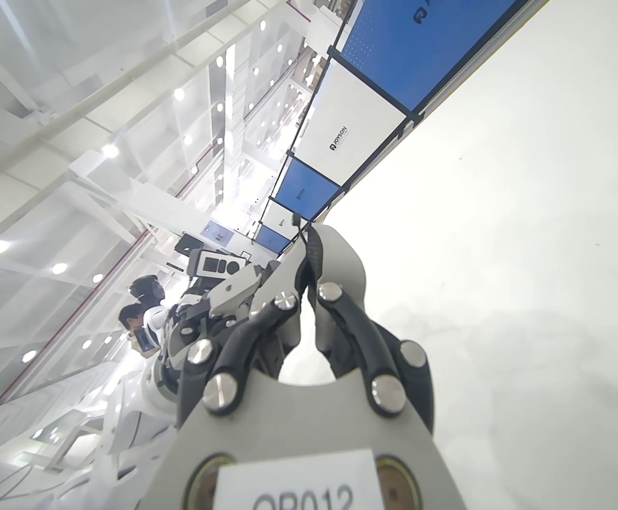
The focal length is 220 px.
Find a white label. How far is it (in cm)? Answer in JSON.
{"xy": [342, 480], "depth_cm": 4.5}
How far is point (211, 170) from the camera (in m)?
4.801
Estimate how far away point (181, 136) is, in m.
3.837
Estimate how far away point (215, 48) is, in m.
3.386
